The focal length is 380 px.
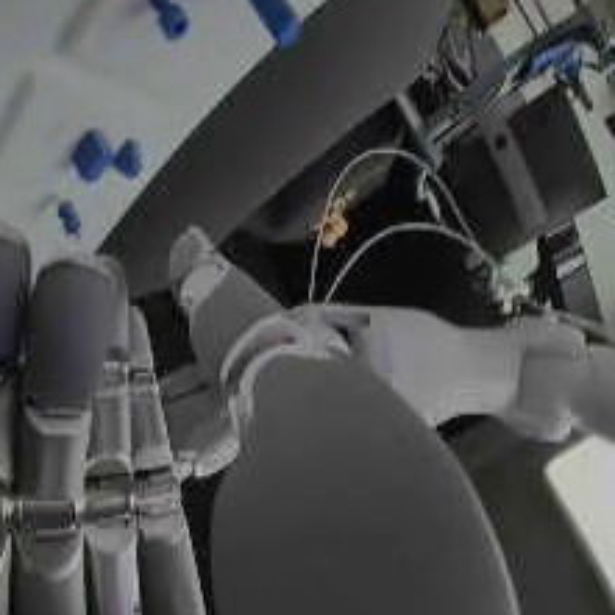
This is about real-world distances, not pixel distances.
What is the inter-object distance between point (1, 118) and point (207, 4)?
0.116m

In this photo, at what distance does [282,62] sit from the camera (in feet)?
1.006

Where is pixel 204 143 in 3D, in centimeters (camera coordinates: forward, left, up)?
(33.6, 8.9, 12.6)

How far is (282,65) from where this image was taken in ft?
1.024

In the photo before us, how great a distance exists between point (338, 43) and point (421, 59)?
0.837 ft

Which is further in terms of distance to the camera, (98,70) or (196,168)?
(196,168)

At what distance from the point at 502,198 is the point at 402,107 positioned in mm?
368

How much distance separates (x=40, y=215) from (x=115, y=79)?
4.02 inches

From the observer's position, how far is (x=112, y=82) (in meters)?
0.178

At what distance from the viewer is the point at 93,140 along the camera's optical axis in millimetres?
185

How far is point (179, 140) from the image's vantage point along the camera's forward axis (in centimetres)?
29.1

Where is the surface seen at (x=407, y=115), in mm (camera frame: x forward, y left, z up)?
(1158, -327, 484)

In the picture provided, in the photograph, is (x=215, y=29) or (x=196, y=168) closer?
(x=215, y=29)

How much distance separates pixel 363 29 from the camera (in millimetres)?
343

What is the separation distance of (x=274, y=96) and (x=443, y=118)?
0.914 m

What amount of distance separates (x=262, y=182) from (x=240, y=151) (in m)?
0.171

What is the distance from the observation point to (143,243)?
0.437 m

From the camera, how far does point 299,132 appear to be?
494 mm

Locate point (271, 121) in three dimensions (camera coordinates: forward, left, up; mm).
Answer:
(402, 32, 164)

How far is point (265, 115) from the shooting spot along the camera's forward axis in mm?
378
